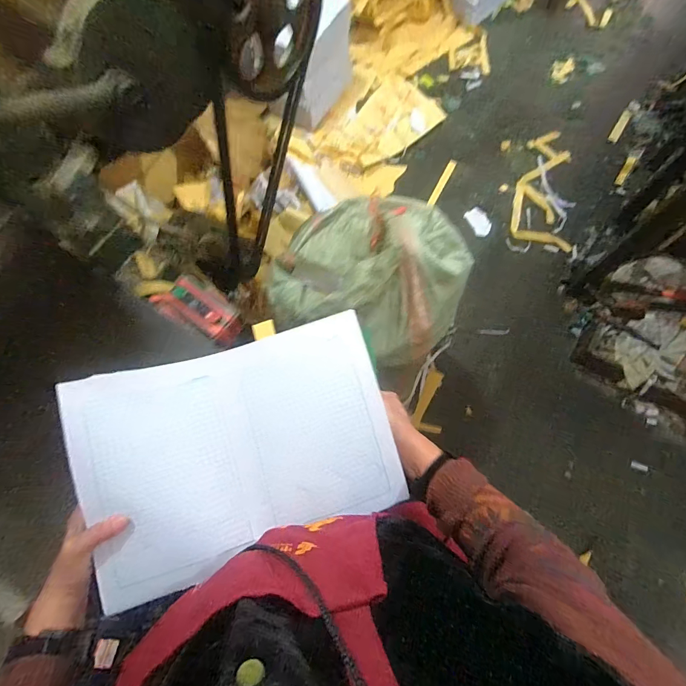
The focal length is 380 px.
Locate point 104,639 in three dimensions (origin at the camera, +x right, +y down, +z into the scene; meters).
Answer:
(-0.255, 0.318, 0.406)

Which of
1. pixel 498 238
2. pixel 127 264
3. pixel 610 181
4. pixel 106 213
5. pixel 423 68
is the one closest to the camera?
pixel 106 213

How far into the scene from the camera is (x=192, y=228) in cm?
137.0

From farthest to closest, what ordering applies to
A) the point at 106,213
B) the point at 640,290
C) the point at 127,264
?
the point at 640,290
the point at 127,264
the point at 106,213

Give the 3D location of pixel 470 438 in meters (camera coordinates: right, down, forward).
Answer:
(0.513, 0.385, 1.525)

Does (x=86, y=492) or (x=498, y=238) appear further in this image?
(x=498, y=238)

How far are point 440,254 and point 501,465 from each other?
0.97 metres

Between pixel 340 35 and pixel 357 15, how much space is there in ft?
1.37

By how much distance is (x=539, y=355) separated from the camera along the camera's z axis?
1.54 meters

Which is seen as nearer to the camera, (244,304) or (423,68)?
(244,304)

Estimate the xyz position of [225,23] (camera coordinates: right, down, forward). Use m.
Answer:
(-0.242, -0.657, 0.790)

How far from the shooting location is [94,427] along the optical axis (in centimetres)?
43.8

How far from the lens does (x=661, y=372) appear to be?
130.9 cm

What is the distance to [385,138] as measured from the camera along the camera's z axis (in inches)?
71.42

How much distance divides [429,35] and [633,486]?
232.5 centimetres

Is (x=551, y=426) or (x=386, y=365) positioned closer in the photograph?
(x=386, y=365)

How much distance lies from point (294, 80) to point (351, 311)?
0.87m

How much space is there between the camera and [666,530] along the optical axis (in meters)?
1.30

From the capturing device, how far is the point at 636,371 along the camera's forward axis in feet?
4.39

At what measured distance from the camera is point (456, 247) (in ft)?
2.98

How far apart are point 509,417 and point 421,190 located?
41.81 inches

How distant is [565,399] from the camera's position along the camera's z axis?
56.55 inches

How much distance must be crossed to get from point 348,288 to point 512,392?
99.6cm
